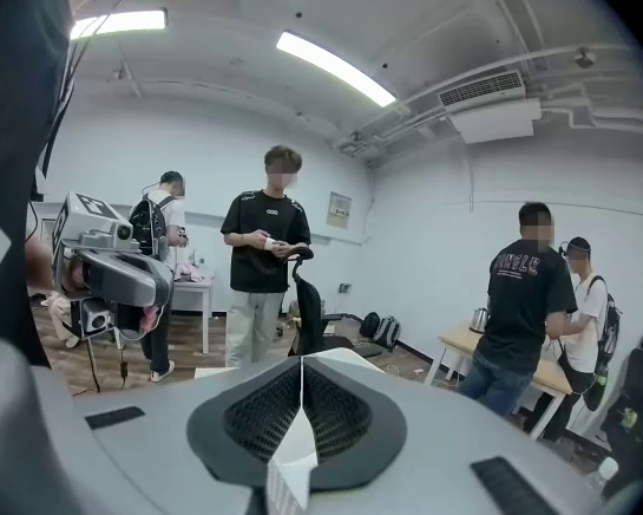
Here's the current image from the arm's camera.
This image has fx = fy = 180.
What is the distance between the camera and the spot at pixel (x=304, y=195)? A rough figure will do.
Roughly 272 centimetres
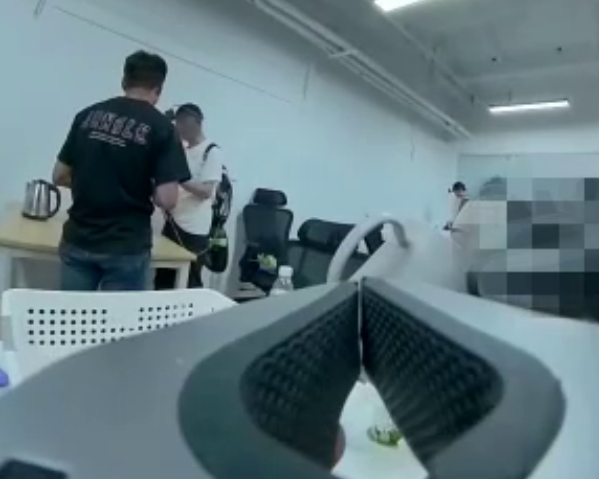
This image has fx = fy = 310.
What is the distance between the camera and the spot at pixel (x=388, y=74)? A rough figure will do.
Roughly 321 centimetres
